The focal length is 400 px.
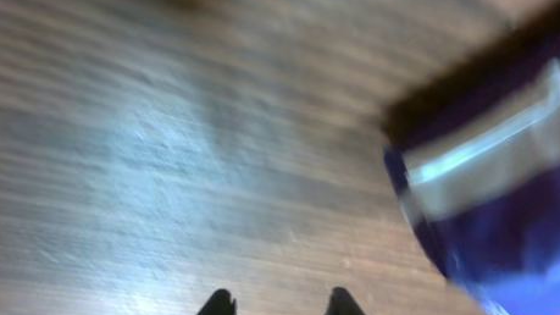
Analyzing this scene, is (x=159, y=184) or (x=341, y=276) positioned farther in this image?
(x=341, y=276)

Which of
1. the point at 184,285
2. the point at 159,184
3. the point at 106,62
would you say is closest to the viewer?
the point at 106,62

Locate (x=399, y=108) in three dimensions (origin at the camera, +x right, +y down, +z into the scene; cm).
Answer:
(3.2, -1.3, 10.7)

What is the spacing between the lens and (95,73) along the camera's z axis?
9.1 centimetres

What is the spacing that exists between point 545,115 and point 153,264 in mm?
121

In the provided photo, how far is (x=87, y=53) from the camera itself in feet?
0.29

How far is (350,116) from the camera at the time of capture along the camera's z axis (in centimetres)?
10.6

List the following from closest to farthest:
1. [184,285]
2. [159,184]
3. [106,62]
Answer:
1. [106,62]
2. [159,184]
3. [184,285]

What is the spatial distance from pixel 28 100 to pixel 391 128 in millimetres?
92

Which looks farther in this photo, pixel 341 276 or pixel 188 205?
pixel 341 276

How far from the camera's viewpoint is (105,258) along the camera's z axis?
12.8 cm

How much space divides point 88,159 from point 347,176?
0.07 meters

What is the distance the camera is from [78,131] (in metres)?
0.10

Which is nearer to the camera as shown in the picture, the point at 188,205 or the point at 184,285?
the point at 188,205

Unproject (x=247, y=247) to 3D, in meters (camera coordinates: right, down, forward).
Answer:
(-0.011, 0.030, 0.132)

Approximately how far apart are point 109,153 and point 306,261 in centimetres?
7.6

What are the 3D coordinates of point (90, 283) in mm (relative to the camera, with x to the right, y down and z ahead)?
(-66, 44, 135)

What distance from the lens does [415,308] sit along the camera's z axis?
168mm

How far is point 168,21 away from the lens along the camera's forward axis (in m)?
0.09

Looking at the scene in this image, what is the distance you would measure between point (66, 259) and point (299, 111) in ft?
0.29

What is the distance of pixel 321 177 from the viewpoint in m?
0.12

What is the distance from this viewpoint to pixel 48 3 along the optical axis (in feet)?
0.27

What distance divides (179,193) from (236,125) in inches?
1.12
